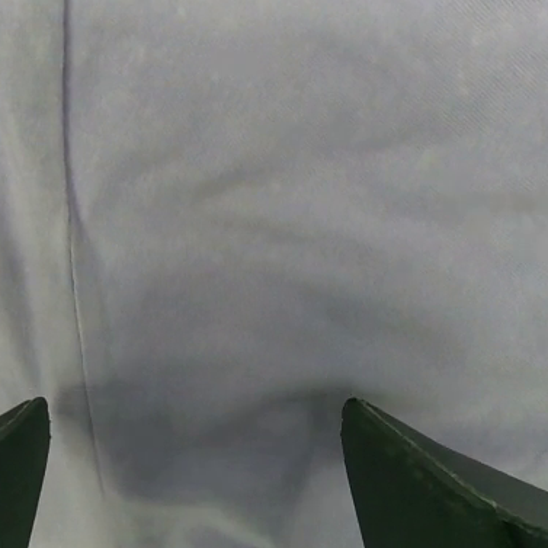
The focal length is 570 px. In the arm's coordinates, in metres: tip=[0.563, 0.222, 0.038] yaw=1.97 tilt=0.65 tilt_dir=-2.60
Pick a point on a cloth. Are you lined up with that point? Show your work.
Cloth: at (195, 214)
Spot straight below the gripper: (200, 389)
Gap right in the picture ≈ -0.001 m
Gap up in the picture ≈ 0.049 m
Picture right, in the arm's axes = (cos(yaw), sin(yaw)) = (cos(1.97), sin(1.97)) = (-0.389, 0.921)
Picture up, in the arm's axes = (-sin(yaw), cos(yaw)) = (-0.921, -0.389)
Move = gap right × picture right + gap up × picture up = -0.001 × (-0.389, 0.921) + 0.049 × (-0.921, -0.389) = (-0.045, -0.020) m
Goal = tip + move = (0.563, 0.222) + (-0.045, -0.020) = (0.518, 0.202) m
Length of the move = √((-0.045)² + (-0.020)²) = 0.049 m
Lined up (within 0.02 m)? 0.049 ≥ 0.02, so no
